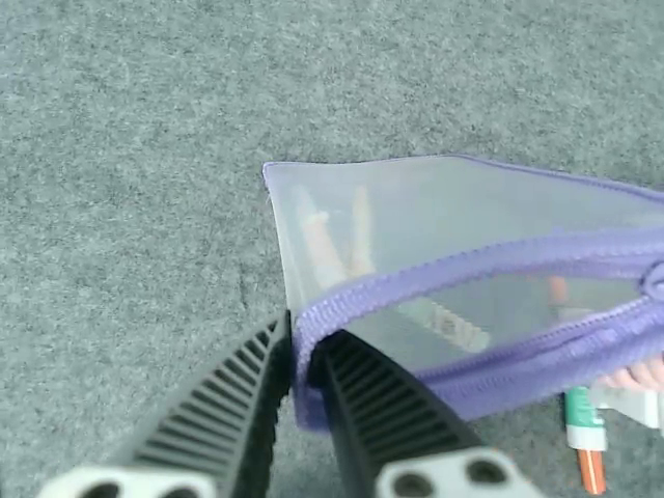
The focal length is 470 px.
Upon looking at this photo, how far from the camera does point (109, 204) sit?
0.283 metres

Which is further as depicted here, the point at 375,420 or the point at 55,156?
the point at 55,156

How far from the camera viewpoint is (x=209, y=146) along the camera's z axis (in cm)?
29.7

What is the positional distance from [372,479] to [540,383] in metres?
0.099

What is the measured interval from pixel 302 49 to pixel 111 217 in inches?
6.52

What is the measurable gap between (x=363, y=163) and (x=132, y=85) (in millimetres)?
155

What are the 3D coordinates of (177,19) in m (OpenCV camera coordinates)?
(-0.100, -0.152, 0.310)

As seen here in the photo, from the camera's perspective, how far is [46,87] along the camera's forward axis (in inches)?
11.46

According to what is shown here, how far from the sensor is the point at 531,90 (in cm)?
33.7

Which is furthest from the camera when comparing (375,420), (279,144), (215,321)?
(279,144)

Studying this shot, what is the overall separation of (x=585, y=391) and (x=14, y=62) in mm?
408

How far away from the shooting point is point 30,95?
0.289m

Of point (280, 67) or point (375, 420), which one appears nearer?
point (375, 420)

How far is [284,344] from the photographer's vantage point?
11.9 cm

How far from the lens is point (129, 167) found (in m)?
0.289

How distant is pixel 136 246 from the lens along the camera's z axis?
0.281 meters

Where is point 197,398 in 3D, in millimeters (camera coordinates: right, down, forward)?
(-27, 31, 96)
